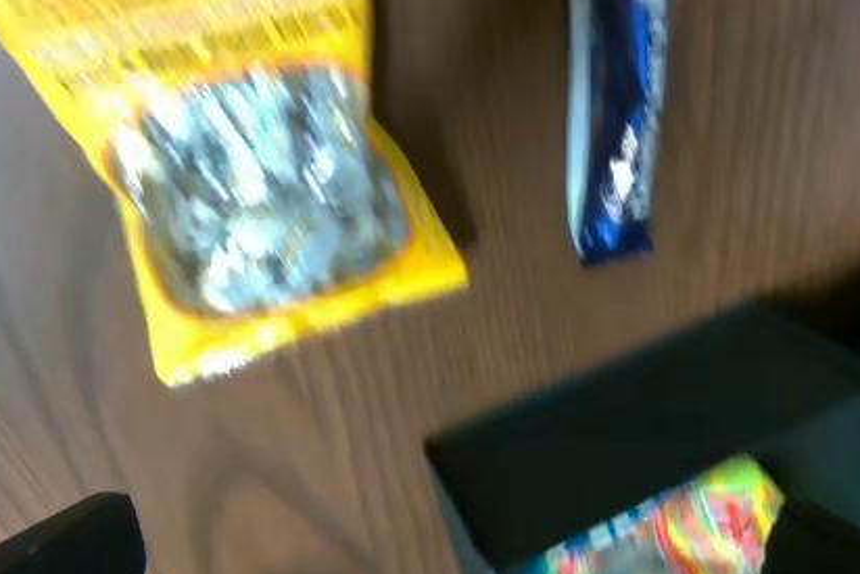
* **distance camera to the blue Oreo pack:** 0.25m
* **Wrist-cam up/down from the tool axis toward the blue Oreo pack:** up
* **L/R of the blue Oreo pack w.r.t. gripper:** right
